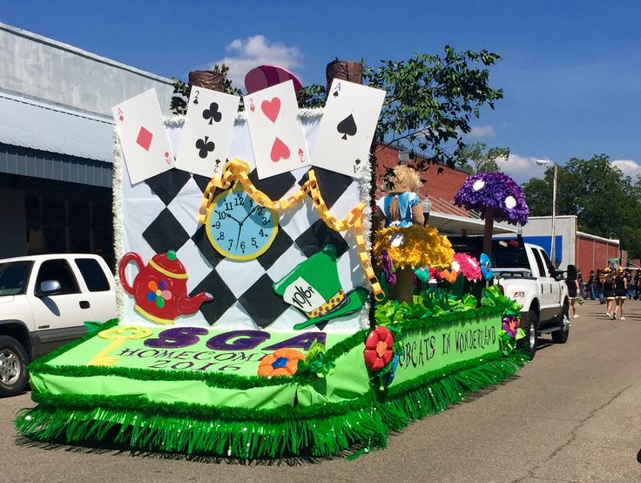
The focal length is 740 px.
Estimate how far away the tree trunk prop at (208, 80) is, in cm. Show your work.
Endpoints: (188, 77), (223, 82)
Real span ≈ 33.8 cm
Span in the image = √((223 - 188)² + (82 - 77)²) = 35 px
Depth = focal length · real span / span in the image = 740 · 33.8 / 35 = 714.6 cm
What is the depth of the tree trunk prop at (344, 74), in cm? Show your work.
Endpoints: (325, 74), (363, 74)
Real span ≈ 33.0 cm
Span in the image = 363 - 325 = 38 px
Depth = focal length · real span / span in the image = 740 · 33.0 / 38 = 642.6 cm
